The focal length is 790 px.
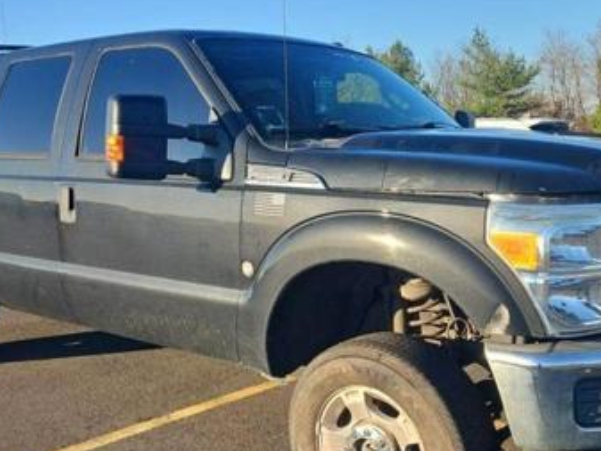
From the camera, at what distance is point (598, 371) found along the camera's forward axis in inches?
102

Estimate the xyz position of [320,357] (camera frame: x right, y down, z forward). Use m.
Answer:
(0.08, 0.54, 3.23)

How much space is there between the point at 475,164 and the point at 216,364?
3312 millimetres

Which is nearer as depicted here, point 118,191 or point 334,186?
point 334,186

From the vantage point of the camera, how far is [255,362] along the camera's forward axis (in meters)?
3.55

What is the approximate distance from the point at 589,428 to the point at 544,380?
24 cm

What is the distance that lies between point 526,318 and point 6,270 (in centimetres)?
327

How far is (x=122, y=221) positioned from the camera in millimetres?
4008

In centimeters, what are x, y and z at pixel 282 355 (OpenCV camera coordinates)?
(-8, 58, 353)

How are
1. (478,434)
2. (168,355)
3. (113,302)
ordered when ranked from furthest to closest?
1. (168,355)
2. (113,302)
3. (478,434)

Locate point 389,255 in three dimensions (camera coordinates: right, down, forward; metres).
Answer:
(0.33, 0.11, 2.93)

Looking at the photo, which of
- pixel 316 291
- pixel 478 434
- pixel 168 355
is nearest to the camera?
pixel 478 434

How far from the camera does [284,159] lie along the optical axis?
3356 mm

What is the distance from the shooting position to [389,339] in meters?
3.08

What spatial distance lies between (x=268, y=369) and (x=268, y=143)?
3.30 feet

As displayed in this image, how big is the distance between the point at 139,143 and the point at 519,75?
47432mm

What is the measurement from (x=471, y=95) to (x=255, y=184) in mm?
48354

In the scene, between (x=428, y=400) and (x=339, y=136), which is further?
(x=339, y=136)

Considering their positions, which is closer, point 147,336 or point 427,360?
point 427,360

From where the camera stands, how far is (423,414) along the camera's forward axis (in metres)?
2.84

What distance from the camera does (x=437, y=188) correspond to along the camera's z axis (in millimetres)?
2874

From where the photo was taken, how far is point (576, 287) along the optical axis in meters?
2.66

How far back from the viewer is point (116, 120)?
325 centimetres
